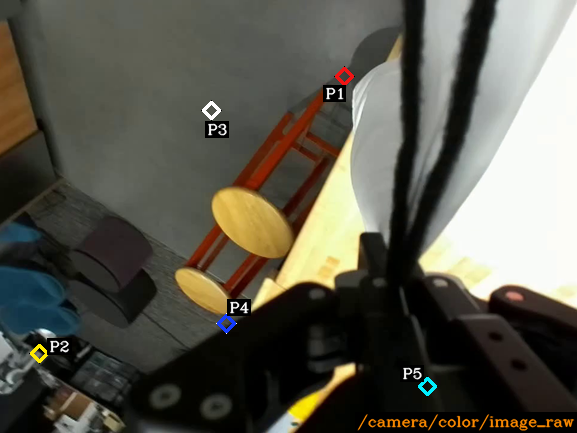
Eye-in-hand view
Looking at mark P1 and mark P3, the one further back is mark P3.
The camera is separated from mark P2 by 5.72 m.
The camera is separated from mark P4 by 4.12 m.
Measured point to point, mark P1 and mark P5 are 1.85 m apart.
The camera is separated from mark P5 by 0.08 m.
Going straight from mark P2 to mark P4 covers 3.11 m.
